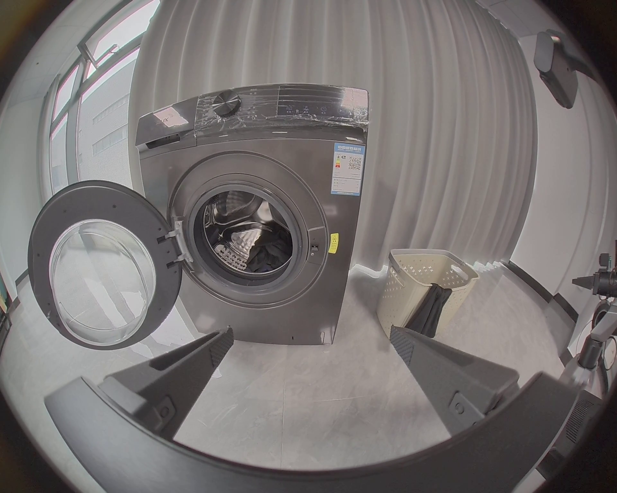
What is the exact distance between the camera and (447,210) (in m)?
0.928

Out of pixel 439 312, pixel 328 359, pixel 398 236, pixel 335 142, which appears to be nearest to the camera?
pixel 335 142

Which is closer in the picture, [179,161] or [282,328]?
[179,161]

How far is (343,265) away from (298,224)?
0.541 ft

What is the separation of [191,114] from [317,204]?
14.17 inches

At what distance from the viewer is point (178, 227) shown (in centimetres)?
39.6

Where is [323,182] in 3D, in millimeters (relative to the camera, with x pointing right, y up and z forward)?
(34, 137, 346)

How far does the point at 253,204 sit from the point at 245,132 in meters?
0.378

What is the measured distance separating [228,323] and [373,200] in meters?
0.995

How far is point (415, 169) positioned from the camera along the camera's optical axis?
82.9 centimetres

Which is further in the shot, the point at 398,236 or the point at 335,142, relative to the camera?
the point at 398,236

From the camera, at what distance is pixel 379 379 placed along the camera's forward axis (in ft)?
1.610

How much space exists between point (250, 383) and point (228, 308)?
0.288 meters

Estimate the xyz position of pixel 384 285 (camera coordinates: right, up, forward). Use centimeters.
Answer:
(34.6, -17.7, 70.1)

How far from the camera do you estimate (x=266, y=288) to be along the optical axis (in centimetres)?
48.3

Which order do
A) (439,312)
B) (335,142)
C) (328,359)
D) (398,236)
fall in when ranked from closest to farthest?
1. (335,142)
2. (439,312)
3. (328,359)
4. (398,236)

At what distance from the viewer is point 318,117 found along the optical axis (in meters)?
0.276

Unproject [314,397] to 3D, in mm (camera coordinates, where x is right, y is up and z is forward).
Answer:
(24, -515, 445)

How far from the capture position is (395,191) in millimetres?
862

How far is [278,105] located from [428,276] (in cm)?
95.3

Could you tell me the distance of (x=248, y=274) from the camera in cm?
54.3

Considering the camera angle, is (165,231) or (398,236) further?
(398,236)

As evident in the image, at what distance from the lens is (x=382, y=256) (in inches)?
41.60
